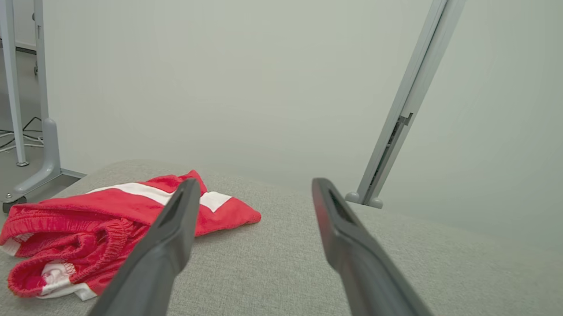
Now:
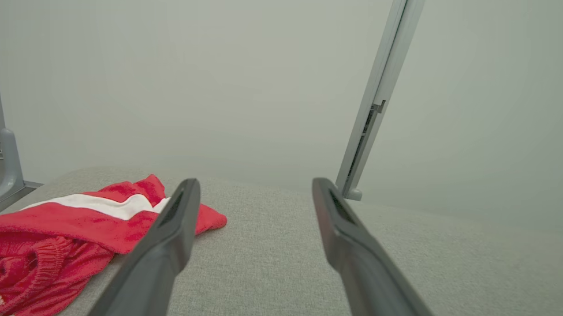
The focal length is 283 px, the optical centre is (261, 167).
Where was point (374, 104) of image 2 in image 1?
[401, 116]
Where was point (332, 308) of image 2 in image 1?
hidden
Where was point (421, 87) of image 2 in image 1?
[450, 101]
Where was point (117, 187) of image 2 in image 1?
[164, 179]
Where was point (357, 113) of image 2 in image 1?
[383, 124]
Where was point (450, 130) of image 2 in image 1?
[476, 145]
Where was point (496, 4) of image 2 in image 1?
[531, 24]
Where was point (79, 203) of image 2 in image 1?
[136, 191]
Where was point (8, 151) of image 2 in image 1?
[50, 140]
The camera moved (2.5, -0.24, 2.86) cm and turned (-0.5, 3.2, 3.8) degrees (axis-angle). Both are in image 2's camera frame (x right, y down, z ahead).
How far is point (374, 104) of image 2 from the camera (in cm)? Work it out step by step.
Match in image 1: (401, 116)
Lens distortion: small
With the camera's turn undone = (401, 116) rotated by (0.5, -3.2, -3.8) degrees = (378, 106)
Disparity in x = 378 - 374 = 4 px, too small to triangulate
Depth ≈ 73.5 cm
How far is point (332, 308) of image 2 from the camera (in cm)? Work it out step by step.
Match in image 1: hidden, so can't triangulate
Depth ≈ 25.7 cm
